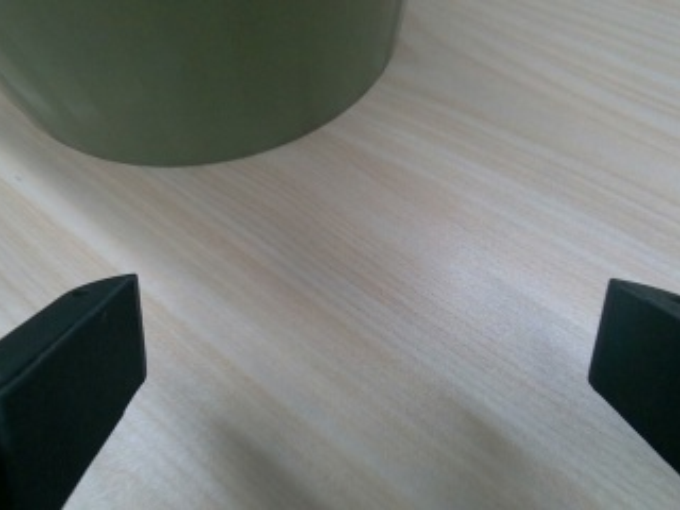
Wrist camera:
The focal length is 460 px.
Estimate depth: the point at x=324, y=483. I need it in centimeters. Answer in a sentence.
The distance between the lens and the point at x=324, y=483 is 11.0 centimeters.
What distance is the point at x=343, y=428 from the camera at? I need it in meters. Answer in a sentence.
From the viewpoint of this photo, the point at x=343, y=428 is 0.116 meters away.
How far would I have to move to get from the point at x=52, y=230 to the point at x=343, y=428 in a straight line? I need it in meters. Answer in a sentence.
A straight line from the point at x=52, y=230 to the point at x=343, y=428 would be 0.109 meters long.
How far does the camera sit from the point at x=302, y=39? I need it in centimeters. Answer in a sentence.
In this image, the depth of the point at x=302, y=39 is roughly 12.9 centimeters.
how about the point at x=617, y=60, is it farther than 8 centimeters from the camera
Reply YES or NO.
YES
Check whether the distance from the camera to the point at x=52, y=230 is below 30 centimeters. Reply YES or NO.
YES
